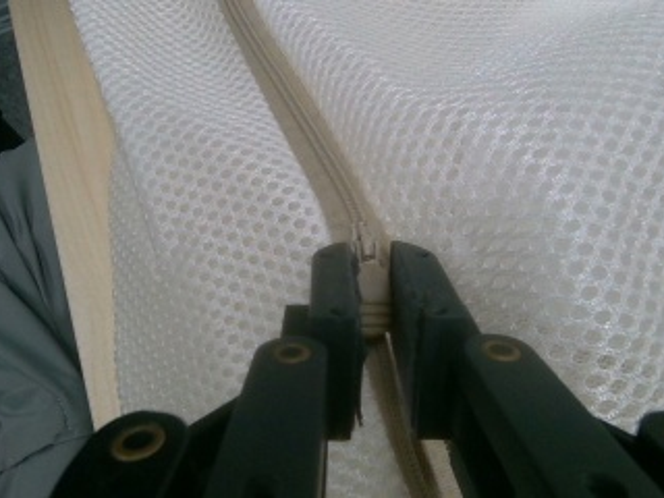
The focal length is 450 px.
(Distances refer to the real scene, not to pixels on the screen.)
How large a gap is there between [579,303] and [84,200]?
16.8cm

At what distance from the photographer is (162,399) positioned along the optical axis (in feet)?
0.370

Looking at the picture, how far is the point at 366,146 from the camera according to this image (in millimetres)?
119

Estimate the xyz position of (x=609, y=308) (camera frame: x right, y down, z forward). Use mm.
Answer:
(65, 14, 106)

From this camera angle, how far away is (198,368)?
104 mm

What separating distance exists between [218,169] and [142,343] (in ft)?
0.174

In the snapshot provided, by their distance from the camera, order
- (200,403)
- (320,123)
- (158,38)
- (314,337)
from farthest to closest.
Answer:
(158,38)
(320,123)
(200,403)
(314,337)

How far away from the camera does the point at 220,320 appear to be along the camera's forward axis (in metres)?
0.103

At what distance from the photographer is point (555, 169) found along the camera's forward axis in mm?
113

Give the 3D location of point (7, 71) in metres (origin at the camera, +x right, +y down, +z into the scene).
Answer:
(-0.740, -0.404, 1.014)

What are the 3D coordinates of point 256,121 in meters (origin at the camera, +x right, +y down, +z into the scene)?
(-0.023, -0.038, 0.135)

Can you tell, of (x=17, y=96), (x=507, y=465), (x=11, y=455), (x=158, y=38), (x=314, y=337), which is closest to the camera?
(x=507, y=465)

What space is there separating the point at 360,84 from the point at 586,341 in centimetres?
8.8

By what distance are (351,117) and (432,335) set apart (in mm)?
73

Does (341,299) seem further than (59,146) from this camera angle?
No

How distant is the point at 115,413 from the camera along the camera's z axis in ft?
0.467

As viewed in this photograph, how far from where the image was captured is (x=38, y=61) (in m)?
0.189

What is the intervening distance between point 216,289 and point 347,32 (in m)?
0.100

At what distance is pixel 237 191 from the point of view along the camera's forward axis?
0.373 ft

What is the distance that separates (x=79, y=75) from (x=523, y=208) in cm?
18.0

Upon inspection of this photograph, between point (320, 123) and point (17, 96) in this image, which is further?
point (17, 96)

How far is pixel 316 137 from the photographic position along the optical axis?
12.6cm

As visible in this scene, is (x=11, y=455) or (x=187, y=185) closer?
(x=187, y=185)
